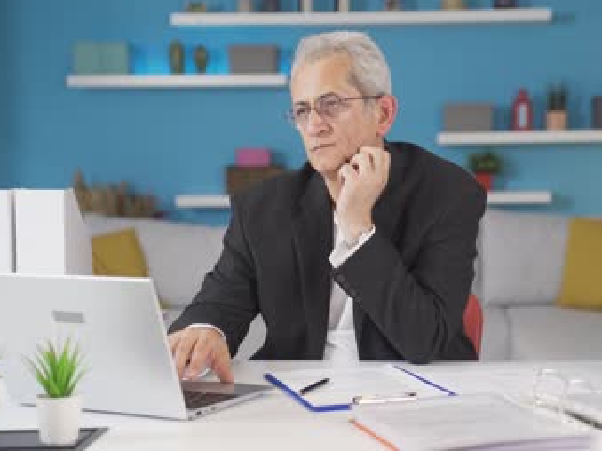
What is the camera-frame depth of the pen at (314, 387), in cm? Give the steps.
Edge pixels: (299, 393), (329, 378)
Actual size across the view ≈ 5.2 cm
Size in pixels = √((329 − 299)² + (393 − 378)²) = 34 px
Focal length ≈ 1150 px
Distance from the camera = focal length × actual size ÷ size in pixels = 1150 × 5.2 ÷ 34 = 175.9 cm
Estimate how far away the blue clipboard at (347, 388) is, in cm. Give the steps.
Edge pixels: (263, 375), (455, 394)
Actual size across the view ≈ 28.9 cm
Size in pixels = √((455 − 263)² + (394 − 375)²) = 193 px
Distance from the camera = focal length × actual size ÷ size in pixels = 1150 × 28.9 ÷ 193 = 172.2 cm
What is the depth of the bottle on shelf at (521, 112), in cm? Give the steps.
Edge pixels: (522, 88), (521, 130)
Actual size across the view ≈ 21.3 cm
Size in pixels = √((522 − 521)² + (130 − 88)²) = 42 px
Distance from the camera = focal length × actual size ÷ size in pixels = 1150 × 21.3 ÷ 42 = 583.2 cm
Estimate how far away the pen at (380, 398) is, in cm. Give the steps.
Edge pixels: (351, 401), (417, 396)
Actual size across the view ≈ 9.6 cm
Size in pixels = √((417 − 351)² + (401 − 396)²) = 66 px
Distance from the camera = focal length × actual size ÷ size in pixels = 1150 × 9.6 ÷ 66 = 167.3 cm
